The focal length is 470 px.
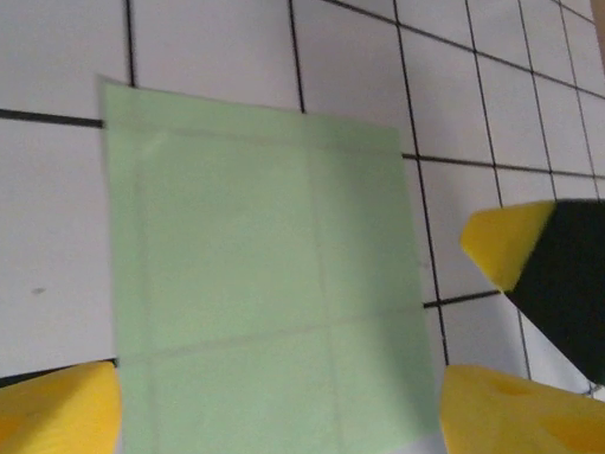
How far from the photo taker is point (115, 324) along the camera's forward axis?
187 mm

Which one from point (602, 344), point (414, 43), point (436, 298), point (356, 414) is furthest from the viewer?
point (414, 43)

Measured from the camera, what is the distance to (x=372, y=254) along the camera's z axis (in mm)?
287

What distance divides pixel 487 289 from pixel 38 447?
343 millimetres

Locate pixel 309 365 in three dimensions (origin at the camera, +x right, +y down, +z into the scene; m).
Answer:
(0.003, 0.072, 0.245)

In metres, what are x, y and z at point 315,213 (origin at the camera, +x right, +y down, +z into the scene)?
(0.007, -0.007, 0.263)

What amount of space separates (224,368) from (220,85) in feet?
0.455

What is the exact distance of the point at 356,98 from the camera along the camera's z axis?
0.983 feet

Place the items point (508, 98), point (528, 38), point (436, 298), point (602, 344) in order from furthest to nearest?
1. point (528, 38)
2. point (508, 98)
3. point (436, 298)
4. point (602, 344)

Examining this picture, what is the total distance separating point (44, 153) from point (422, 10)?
11.88 inches

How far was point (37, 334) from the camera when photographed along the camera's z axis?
0.168 meters

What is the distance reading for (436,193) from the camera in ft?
1.106

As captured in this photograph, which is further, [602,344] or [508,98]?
[508,98]

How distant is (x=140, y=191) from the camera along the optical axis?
201 mm

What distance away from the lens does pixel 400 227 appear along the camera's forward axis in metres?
0.307

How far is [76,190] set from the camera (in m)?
0.184

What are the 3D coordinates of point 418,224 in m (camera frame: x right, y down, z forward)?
(0.077, -0.002, 0.319)

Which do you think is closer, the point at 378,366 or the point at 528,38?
the point at 378,366

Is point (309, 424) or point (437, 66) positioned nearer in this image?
point (309, 424)

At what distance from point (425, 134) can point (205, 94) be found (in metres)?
0.176

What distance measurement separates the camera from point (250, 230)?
0.768 ft

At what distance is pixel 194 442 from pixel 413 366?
149 mm

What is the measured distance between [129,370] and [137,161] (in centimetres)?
8.9
